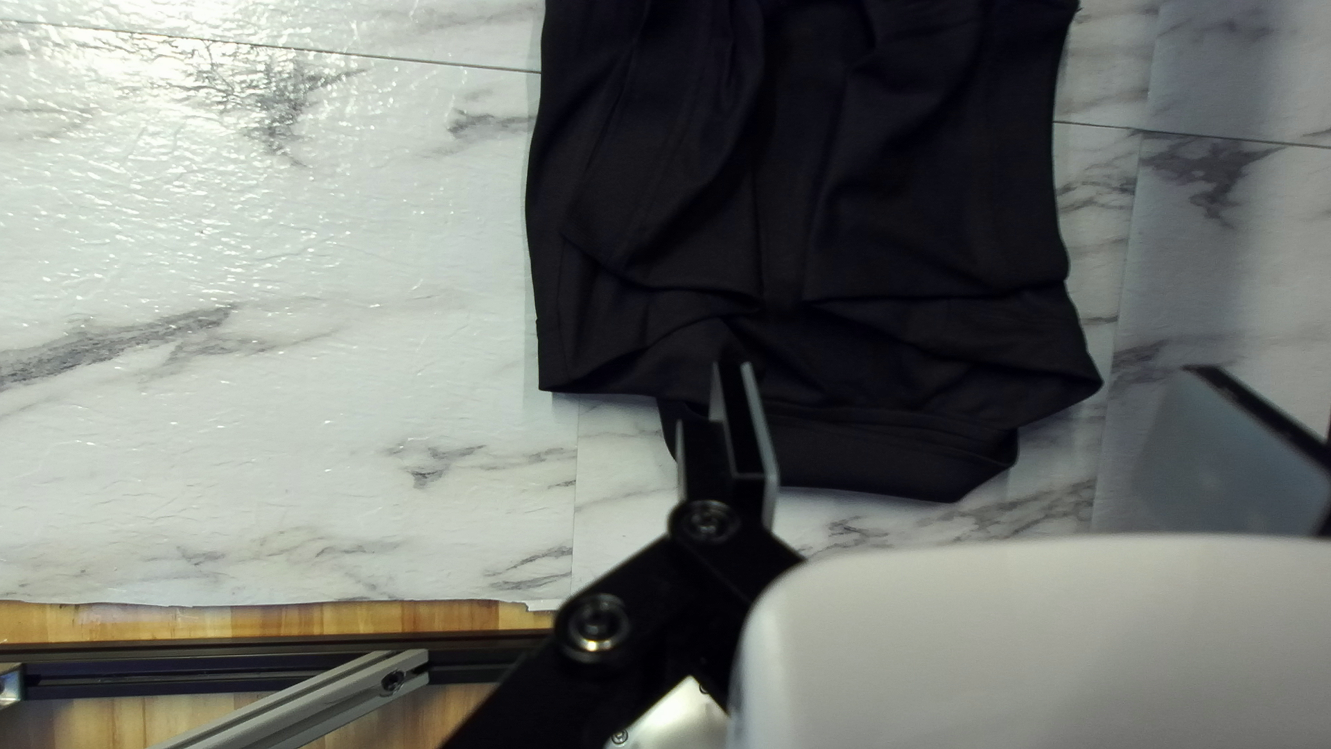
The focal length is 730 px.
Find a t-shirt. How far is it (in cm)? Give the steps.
Position in the image: (886, 236)
Endpoints: (529, 249), (1064, 249)
Span in pixels = 1064 - 529 = 535 px
Real span ≈ 27.7 cm
Distance = focal length * real span / span in pixels = 730 * 27.7 / 535 = 37.8 cm
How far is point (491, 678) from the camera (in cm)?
39.3
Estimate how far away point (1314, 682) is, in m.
0.065
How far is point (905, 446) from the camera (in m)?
0.382
